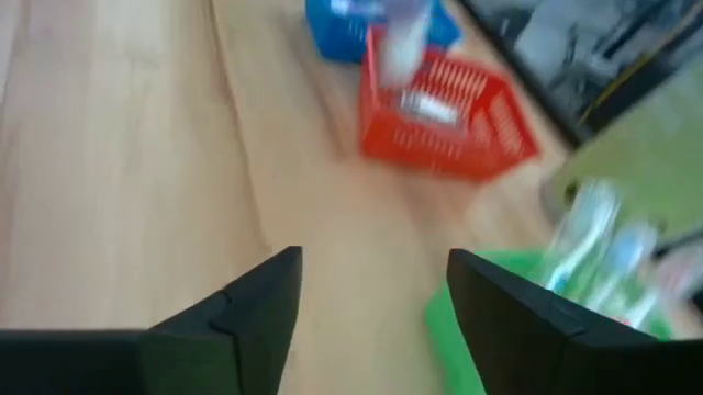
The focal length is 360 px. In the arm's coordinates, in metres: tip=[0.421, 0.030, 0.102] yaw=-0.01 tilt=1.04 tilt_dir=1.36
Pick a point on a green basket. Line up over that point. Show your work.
Green basket: pixel (519, 261)
Going straight down, the gripper lands at: (299, 352)
Error right in the picture ≈ 0.118 m
Error up in the picture ≈ 0.049 m
Picture right, in the arm's axes = (cos(yaw), sin(yaw)) = (cos(-0.01), sin(-0.01)) = (1.000, -0.010)
Picture up, in the arm's axes = (-sin(yaw), cos(yaw)) = (0.010, 1.000)
Move = error right · picture right + error up · picture up = 0.118 · (1.000, -0.010) + 0.049 · (0.010, 1.000) = (0.118, 0.048) m
New position = tip + move = (0.421, 0.030) + (0.118, 0.048) = (0.539, 0.078) m
Distance to move = √(0.118² + 0.048²) = 0.127 m
Lined up already (within 0.02 m)? 0.127 ≥ 0.02, so no
